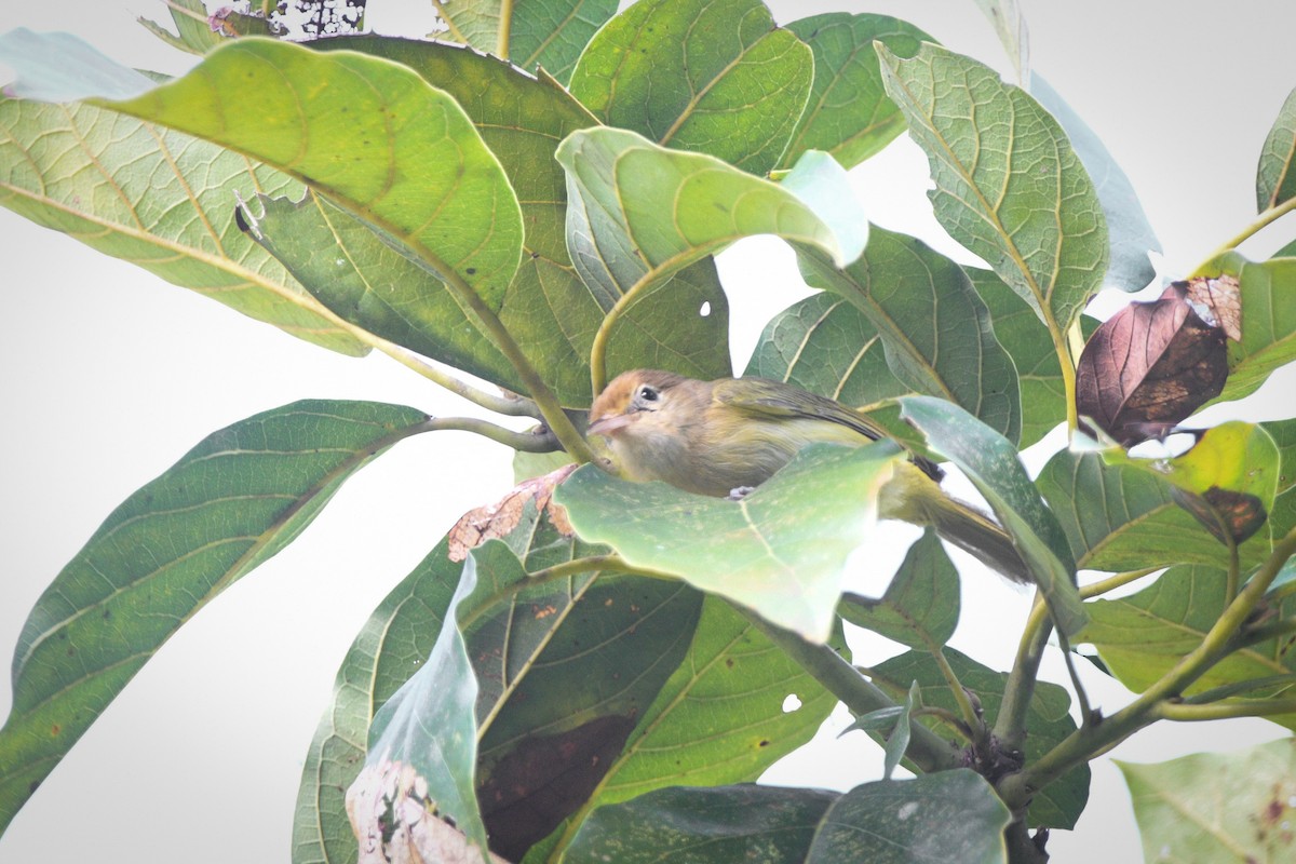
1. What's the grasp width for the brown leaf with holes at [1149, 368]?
3.8 centimeters
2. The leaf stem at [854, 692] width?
0.8 centimeters
